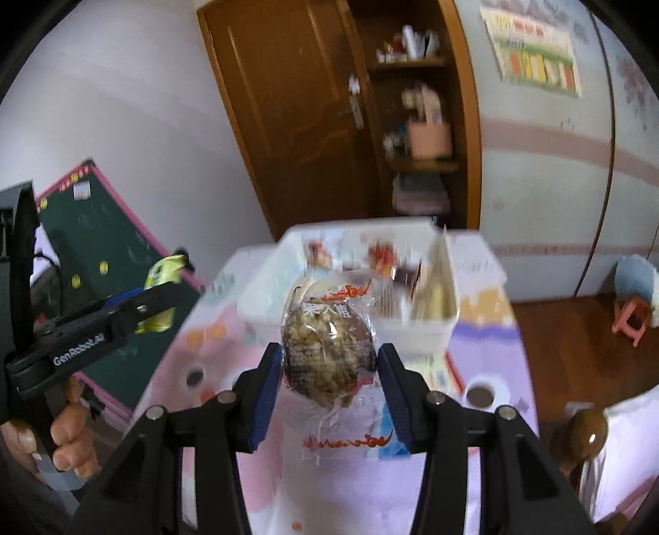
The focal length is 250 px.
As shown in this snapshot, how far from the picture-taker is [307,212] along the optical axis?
172.0 cm

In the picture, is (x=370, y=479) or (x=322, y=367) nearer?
(x=322, y=367)

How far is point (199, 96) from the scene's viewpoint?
3.340 ft

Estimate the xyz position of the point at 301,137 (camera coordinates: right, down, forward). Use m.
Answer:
(-0.176, -0.903, 1.360)

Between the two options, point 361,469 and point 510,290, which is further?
point 510,290

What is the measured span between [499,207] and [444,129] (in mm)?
377

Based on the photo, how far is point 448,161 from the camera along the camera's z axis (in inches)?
32.63

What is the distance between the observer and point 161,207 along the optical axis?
91.2cm

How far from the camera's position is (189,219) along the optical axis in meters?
1.088

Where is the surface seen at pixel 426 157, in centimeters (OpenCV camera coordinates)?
(39.5, -51.6, 88.3)

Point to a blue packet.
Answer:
(389,431)

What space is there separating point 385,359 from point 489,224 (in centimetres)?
101.0

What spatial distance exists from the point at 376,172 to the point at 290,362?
153.1 cm

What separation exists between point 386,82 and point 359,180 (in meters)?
0.657

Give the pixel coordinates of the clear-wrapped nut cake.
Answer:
[328, 353]

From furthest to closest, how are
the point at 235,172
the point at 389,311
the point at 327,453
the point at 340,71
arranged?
the point at 235,172
the point at 340,71
the point at 389,311
the point at 327,453

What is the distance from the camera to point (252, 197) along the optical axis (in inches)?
63.92

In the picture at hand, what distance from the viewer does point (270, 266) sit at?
455 millimetres

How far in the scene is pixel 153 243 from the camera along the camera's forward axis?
68.1 cm
